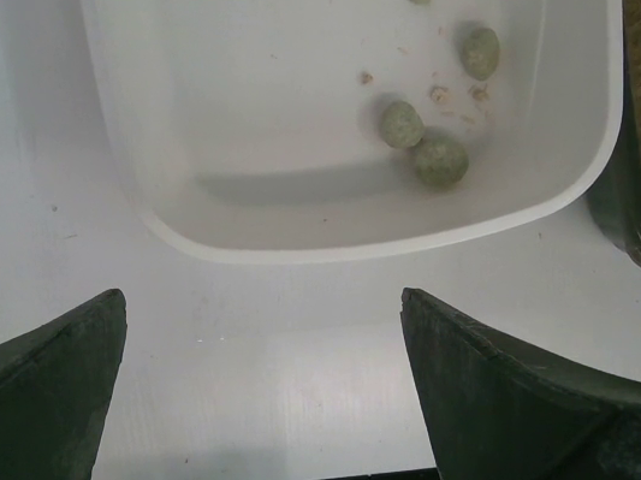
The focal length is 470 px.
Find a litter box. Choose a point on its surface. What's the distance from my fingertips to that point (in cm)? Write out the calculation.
Where the fingertips would meet: pixel (262, 301), depth ≈ 14.9 cm
Litter box: pixel (232, 58), depth ≈ 31.4 cm
Ahead = object depth − fingertip depth = 31.4 − 14.9 = 16.5 cm
Right of the fingertips ≈ -2.3 cm
Down from the fingertips ≈ -14.2 cm
Straight-line distance = √(ahead² + right² + down²) = √(16.5² + (-2.3)² + (-14.2)²) = 21.9 cm
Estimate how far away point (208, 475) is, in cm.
33.7
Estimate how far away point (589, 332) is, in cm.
34.1
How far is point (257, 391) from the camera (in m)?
0.334
